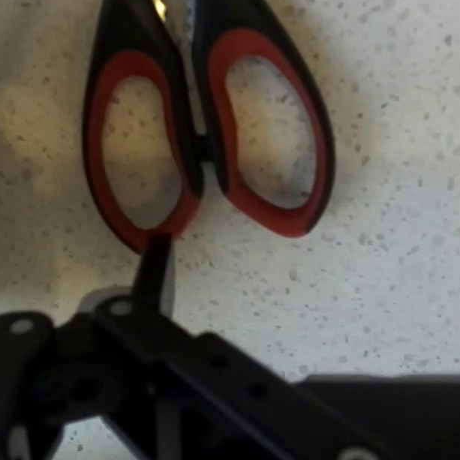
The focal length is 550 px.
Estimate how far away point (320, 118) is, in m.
0.190
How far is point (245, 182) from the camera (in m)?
0.205
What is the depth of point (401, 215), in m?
0.214
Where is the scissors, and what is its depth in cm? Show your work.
Pixel: (238, 29)
Endpoints: (85, 91), (308, 68)
Apparent size = √((308 - 85)² + (91 - 68)²) = 224 px
Physical size ≈ 7.8 cm
Depth = focal length · physical size / apparent size = 550 · 7.8 / 224 = 19.2 cm
